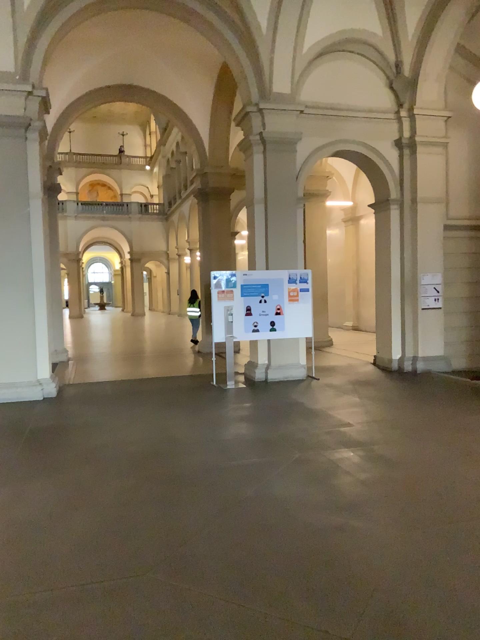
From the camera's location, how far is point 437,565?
2.97m

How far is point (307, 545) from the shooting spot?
3.24 m

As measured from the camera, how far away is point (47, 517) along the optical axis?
3715mm

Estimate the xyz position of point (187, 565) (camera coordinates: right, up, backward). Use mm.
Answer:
(-293, -1436, -3027)

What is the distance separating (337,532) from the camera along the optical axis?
3389 millimetres

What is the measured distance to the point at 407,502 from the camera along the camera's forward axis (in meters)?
3.82

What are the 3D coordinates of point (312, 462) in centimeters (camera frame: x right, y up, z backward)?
(66, -134, -475)

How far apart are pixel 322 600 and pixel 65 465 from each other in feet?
9.60

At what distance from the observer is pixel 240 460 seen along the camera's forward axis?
4.88m

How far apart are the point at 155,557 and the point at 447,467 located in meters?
2.65

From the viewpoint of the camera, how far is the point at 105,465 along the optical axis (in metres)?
4.80

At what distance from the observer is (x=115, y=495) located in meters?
4.10

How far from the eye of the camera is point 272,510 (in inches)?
149

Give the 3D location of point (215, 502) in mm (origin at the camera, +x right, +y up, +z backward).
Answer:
(-177, -1401, -3926)
